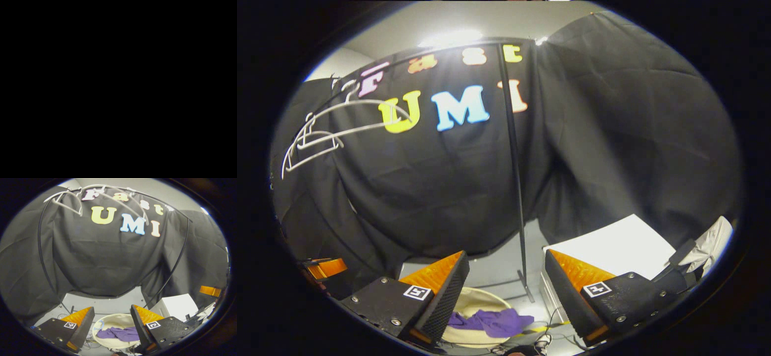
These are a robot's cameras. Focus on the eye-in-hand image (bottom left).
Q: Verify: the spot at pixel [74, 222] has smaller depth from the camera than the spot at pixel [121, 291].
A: Yes.
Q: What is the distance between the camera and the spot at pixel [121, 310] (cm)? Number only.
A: 98.4
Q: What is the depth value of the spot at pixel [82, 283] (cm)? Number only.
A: 104.6
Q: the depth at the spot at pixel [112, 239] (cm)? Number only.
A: 95.6
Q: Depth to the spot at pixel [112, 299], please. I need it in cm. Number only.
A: 116.5
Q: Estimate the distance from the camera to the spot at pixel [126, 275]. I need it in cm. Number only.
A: 122.2
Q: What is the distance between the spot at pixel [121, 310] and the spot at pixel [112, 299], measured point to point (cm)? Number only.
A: 25.6
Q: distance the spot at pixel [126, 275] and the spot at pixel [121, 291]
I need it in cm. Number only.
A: 33.2
